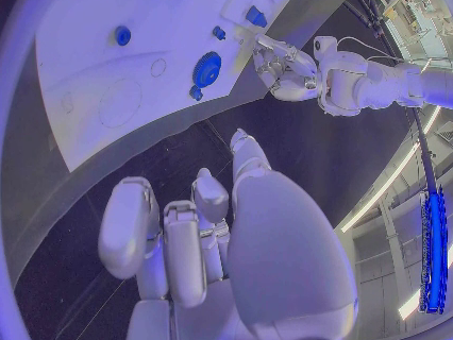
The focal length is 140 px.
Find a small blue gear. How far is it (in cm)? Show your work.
Pixel: (207, 69)
Opposite edges: (199, 86), (215, 53)
Size in the image = √((215 - 199)² + (86 - 53)²) = 37 px
Actual size ≈ 5.7 cm
Distance = focal length × actual size / size in the image = 140 × 5.7 / 37 = 21.6 cm
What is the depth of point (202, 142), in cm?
85.3
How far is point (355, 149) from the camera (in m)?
0.919
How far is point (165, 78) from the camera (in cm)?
16.7
